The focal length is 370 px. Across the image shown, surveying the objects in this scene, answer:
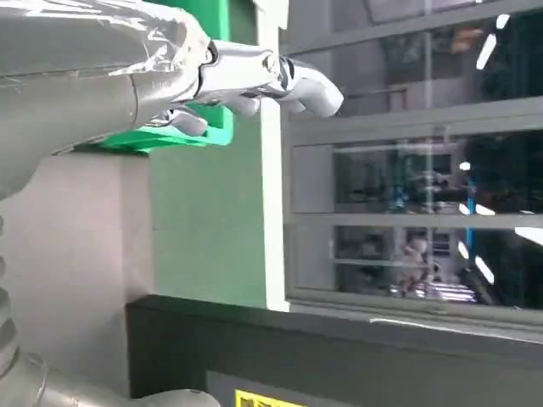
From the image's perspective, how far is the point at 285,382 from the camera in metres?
0.261

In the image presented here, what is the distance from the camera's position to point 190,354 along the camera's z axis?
29.4 centimetres

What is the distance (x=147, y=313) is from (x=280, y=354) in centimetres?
12.8

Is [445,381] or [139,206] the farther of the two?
[139,206]

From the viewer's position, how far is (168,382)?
0.995ft

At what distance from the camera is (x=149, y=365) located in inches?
12.28

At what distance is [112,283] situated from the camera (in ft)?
1.018

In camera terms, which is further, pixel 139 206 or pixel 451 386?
pixel 139 206

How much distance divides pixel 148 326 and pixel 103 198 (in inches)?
4.68

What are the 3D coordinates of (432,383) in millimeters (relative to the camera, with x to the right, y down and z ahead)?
(98, 110, 224)

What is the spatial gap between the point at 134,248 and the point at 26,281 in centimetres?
10.7

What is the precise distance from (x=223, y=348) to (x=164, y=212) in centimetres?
16.5

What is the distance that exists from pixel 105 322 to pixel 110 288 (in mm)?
29

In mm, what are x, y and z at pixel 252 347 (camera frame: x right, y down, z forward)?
(-15, 109, 272)

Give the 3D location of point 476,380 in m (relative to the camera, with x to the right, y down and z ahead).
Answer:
(0.119, 0.103, 0.216)

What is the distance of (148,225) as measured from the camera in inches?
14.07

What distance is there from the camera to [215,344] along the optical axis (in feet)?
0.936

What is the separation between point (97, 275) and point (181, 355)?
0.318 ft

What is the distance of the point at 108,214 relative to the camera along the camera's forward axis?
0.307m

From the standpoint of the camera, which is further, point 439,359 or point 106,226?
point 106,226

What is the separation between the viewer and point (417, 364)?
229 millimetres
